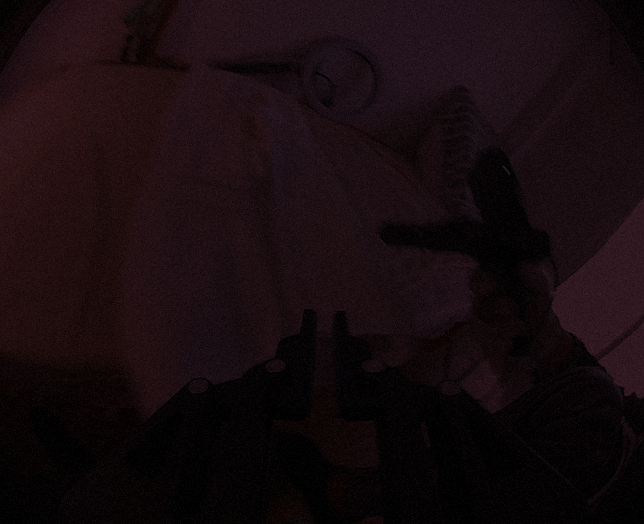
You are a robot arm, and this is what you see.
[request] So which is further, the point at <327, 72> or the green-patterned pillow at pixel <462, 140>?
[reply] green-patterned pillow at pixel <462, 140>
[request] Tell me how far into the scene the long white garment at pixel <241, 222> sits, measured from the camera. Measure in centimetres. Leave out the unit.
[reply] 17.9
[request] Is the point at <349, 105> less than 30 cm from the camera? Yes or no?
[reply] No
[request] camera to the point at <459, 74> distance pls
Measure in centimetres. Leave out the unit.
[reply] 61.0
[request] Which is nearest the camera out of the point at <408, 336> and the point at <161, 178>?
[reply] point at <161, 178>
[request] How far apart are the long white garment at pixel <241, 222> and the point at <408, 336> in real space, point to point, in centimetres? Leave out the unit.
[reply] 16.6
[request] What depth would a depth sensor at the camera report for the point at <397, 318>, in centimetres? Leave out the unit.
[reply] 19.9
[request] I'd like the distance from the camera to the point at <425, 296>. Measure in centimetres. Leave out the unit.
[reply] 30.5
